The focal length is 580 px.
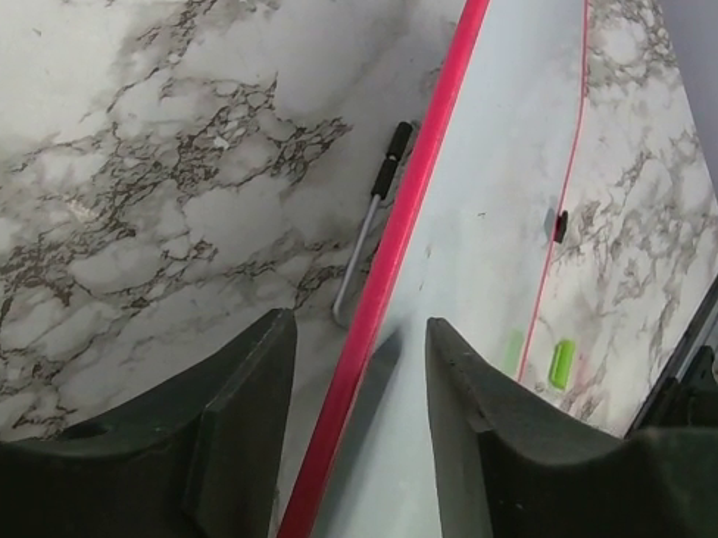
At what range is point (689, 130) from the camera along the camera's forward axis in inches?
28.20

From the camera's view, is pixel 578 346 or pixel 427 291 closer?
pixel 427 291

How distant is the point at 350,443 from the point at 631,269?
54.0cm

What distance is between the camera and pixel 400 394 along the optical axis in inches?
6.37

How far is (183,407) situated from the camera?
8.6 cm

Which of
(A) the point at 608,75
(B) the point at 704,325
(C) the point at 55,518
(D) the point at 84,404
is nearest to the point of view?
(C) the point at 55,518

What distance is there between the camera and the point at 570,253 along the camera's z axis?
51.2cm

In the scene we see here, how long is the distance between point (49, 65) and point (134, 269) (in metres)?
0.097

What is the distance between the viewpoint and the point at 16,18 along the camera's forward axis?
0.249m

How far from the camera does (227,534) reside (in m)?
0.086

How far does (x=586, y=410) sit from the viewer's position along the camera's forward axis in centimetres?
51.0

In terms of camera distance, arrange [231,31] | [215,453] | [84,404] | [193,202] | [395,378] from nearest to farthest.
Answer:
[215,453] < [395,378] < [84,404] < [193,202] < [231,31]

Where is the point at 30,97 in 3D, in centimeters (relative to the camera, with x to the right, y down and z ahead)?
(-14.2, -7.4, 25.0)

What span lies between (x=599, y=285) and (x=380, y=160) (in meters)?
0.284

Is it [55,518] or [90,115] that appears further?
[90,115]

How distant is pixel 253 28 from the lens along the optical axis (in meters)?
0.323

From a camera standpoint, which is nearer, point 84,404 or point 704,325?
point 84,404

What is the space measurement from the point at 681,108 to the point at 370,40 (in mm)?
523

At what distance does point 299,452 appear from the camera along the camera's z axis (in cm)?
32.3

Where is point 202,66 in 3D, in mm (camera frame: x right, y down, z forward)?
(-82, -106, 302)

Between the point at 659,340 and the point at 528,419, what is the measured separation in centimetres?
61.3

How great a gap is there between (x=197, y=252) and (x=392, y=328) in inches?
6.91

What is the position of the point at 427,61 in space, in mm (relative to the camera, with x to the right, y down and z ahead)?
(50, -151, 412)
